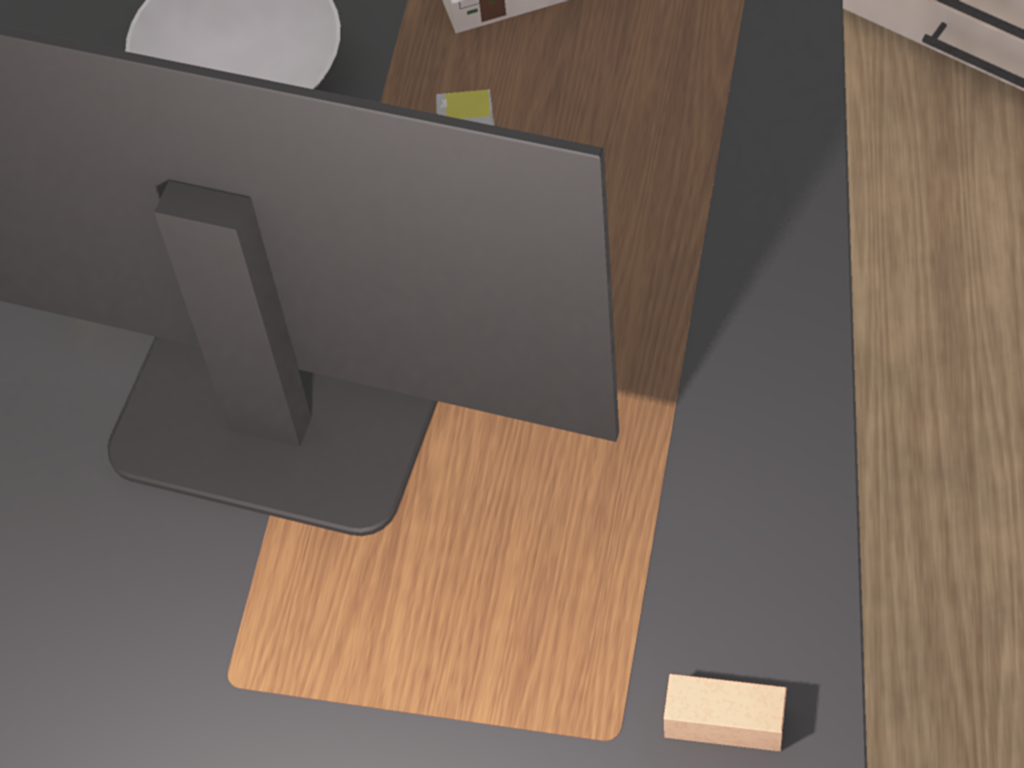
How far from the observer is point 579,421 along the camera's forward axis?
5.060ft

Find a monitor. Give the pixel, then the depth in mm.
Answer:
[301, 271], 1484 mm

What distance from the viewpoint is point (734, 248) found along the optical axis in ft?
5.642

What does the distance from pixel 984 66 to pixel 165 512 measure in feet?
4.507

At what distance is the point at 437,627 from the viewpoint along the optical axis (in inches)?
61.82

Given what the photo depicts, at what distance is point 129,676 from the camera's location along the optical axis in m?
1.568

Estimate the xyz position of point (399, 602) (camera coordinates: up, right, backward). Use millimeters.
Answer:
(-152, -78, -1582)

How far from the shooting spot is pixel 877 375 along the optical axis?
252.3 cm

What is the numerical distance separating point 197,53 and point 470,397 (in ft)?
1.513

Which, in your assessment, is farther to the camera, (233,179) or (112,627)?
(112,627)

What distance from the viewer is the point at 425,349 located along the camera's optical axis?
1522 millimetres

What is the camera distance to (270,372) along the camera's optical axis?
1.558 metres

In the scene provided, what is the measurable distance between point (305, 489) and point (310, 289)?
18.4 cm

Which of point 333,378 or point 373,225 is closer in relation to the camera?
point 373,225

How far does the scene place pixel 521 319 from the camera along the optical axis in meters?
1.453

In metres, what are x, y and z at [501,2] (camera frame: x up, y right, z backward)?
(0.307, -0.008, -1.833)

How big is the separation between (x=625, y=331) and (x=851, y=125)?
1.101 m

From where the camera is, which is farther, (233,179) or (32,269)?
(32,269)
